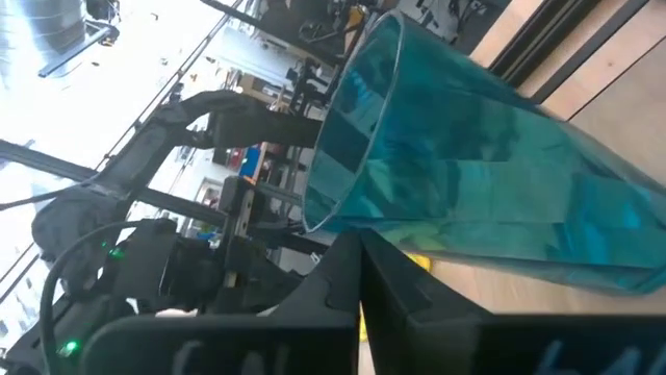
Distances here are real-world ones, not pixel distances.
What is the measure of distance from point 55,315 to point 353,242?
0.305m

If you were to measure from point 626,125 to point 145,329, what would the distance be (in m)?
0.254

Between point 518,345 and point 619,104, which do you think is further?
point 619,104

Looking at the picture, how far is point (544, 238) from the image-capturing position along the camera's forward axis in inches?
4.98

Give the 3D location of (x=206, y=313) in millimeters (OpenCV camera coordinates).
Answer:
(-100, 101, 269)

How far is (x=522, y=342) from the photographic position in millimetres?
35

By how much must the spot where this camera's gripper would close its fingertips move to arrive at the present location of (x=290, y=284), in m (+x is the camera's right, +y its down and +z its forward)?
(-0.046, 0.065, 0.179)

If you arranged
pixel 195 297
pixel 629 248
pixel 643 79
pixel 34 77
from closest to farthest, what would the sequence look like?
pixel 629 248 → pixel 643 79 → pixel 195 297 → pixel 34 77

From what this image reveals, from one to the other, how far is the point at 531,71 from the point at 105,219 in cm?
57.3

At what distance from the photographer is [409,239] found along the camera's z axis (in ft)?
0.396

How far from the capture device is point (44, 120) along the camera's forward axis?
2.203 metres

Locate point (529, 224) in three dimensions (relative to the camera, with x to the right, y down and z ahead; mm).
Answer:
(72, 14, 123)

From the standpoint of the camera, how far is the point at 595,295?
7.14 inches

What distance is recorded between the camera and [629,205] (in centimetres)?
13.9

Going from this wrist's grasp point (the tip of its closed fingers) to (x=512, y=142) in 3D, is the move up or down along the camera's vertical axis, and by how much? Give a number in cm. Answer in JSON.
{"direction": "up", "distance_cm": 3.4}

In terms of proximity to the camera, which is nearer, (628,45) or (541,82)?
(628,45)

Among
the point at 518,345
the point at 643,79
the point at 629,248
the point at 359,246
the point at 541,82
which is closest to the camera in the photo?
the point at 518,345

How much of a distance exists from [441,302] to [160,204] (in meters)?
0.822

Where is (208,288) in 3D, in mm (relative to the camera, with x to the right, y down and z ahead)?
(-100, 82, 272)

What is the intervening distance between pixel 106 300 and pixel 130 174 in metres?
0.138

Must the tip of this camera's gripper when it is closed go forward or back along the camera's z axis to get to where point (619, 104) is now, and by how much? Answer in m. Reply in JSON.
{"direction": "forward", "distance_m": 0.094}

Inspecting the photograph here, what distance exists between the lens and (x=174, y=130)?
41.6cm

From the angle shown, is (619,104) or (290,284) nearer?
(619,104)

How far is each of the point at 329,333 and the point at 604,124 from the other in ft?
0.815

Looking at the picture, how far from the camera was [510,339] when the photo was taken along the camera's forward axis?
0.036m

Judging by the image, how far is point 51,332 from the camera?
0.260 m

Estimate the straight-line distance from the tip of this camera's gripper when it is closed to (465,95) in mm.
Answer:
58
